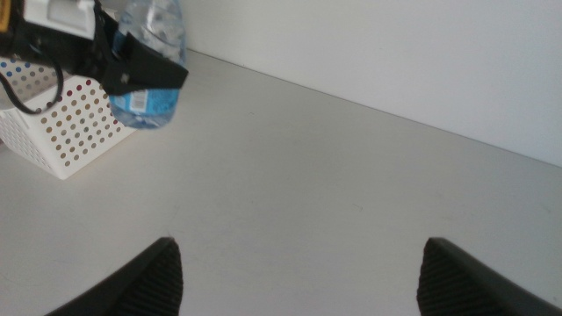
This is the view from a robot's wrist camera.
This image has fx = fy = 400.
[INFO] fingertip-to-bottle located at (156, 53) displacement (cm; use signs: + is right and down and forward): [-11.8, -3.9, 26.4]
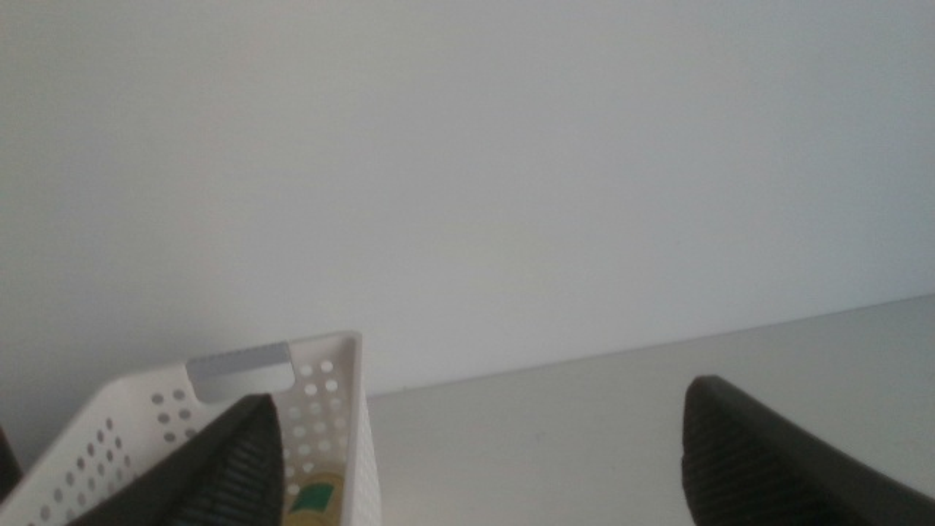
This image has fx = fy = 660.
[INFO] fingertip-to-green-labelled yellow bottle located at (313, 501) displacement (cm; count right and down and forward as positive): [-10.8, 24.4, 25.8]
